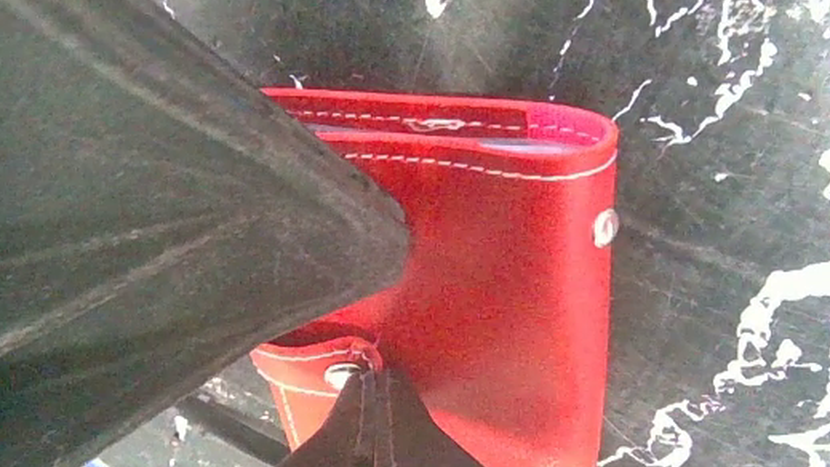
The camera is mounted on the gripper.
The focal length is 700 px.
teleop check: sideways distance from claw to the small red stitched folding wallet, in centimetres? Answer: right by 1.8 centimeters
